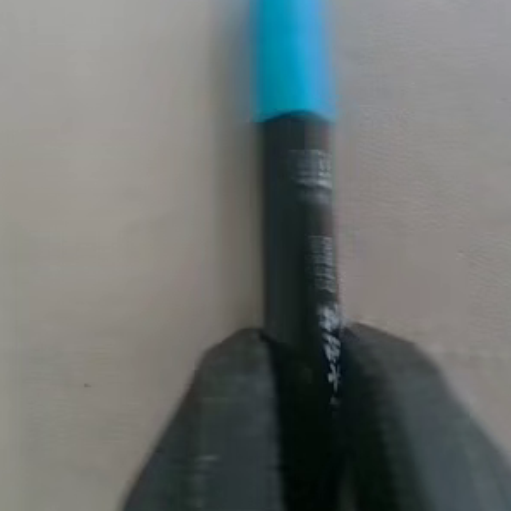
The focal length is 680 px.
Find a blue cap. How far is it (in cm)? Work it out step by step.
Position in the image: (293, 55)
Endpoints: (257, 21), (324, 21)
Size in the image = 324 − 257 = 67 px
Physical size ≈ 1.0 cm
Distance from the camera = focal length × physical size ÷ size in the image = 680 × 1.0 ÷ 67 = 10.1 cm
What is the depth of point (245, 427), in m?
0.07
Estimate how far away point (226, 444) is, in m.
0.07
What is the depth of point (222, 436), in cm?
7.1
